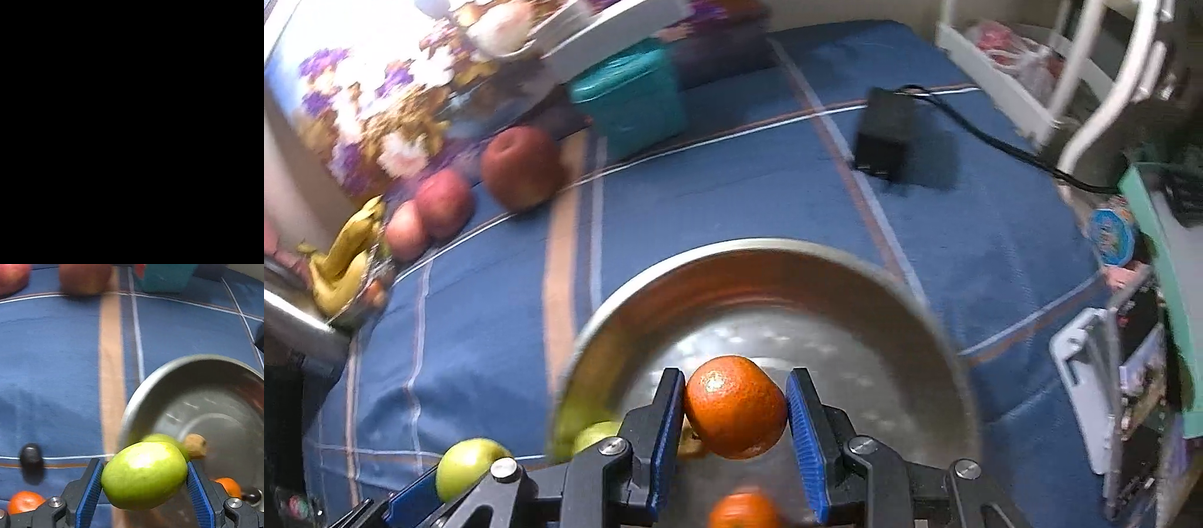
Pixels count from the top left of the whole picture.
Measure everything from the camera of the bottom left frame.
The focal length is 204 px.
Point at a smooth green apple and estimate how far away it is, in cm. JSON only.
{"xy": [143, 480], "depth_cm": 9.9}
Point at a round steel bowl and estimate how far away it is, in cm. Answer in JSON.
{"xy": [232, 407], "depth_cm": 23.9}
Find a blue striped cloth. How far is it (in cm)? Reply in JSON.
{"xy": [22, 361], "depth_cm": 20.0}
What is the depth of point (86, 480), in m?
0.10
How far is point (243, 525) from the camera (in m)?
0.06
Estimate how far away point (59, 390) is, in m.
0.20
